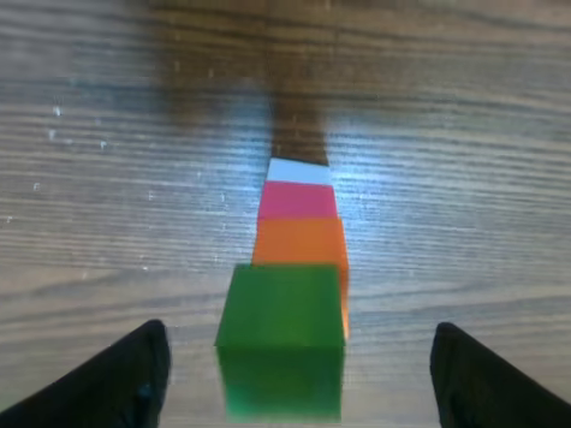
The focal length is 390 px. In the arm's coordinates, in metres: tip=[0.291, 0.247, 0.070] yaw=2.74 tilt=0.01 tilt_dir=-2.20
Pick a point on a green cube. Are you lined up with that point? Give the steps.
Green cube: at (280, 343)
Where the gripper would land: (302, 341)
Gap right in the image ≈ -0.005 m
Gap up in the image ≈ 0.013 m
Image right, in the arm's axes = (cos(yaw), sin(yaw)) = (cos(2.74), sin(2.74)) = (-0.920, 0.391)
Image up, in the arm's axes = (-sin(yaw), cos(yaw)) = (-0.391, -0.920)
Move = gap right · image right + gap up · image up = -0.005 · (-0.920, 0.391) + 0.013 · (-0.391, -0.920) = (0.000, -0.014) m
New position = tip + move = (0.291, 0.247) + (0.000, -0.014) = (0.291, 0.233) m
Distance to move = √(0.000² + (-0.014)²) = 0.014 m
Lined up (within 0.02 m)? 0.014 < 0.02, so yes
